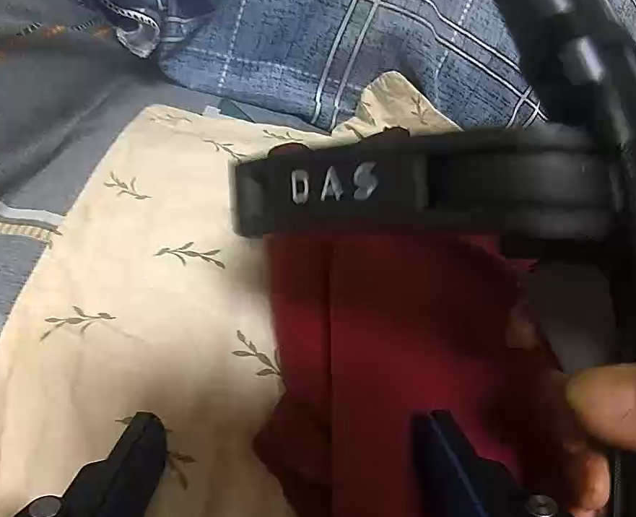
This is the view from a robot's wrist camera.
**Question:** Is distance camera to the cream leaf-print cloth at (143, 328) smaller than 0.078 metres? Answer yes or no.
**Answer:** no

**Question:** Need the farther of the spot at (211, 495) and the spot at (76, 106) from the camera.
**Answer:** the spot at (76, 106)

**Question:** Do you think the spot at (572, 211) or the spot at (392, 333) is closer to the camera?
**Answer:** the spot at (572, 211)

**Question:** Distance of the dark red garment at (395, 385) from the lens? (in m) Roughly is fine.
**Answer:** ~0.14 metres

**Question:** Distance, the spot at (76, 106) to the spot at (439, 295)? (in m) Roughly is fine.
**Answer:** ~0.21 metres

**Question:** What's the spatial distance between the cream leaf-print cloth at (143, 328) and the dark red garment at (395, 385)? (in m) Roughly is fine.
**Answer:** ~0.08 metres

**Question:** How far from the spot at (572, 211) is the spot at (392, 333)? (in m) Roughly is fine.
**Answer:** ~0.09 metres

